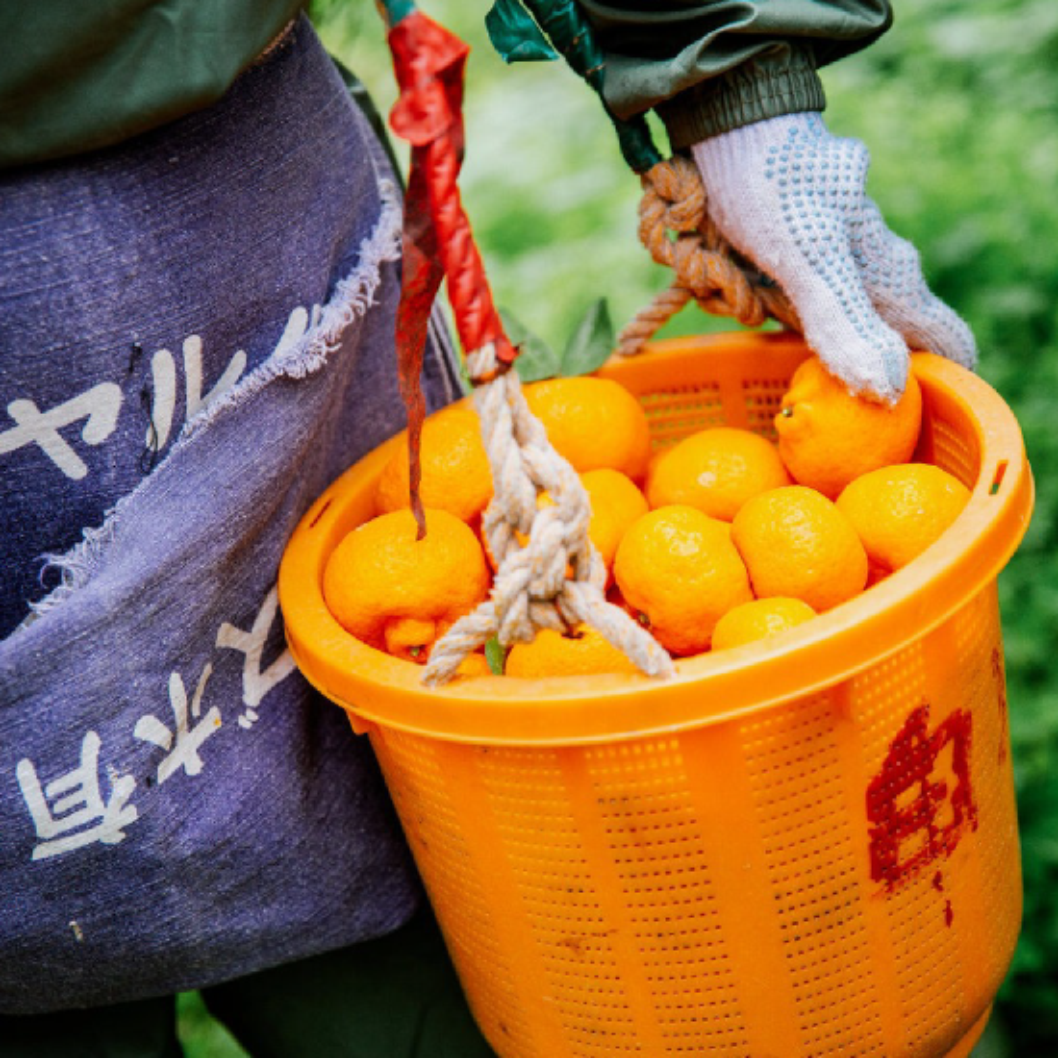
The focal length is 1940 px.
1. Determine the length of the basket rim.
32.4 cm, roughly.
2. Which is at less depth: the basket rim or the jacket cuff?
The basket rim is nearer.
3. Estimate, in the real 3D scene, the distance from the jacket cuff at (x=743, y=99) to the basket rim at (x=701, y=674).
Somewhere around 32.3 cm.
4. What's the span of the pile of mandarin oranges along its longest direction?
It's 31.6 cm long.
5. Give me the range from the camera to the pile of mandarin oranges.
Looks like 93.1 cm.
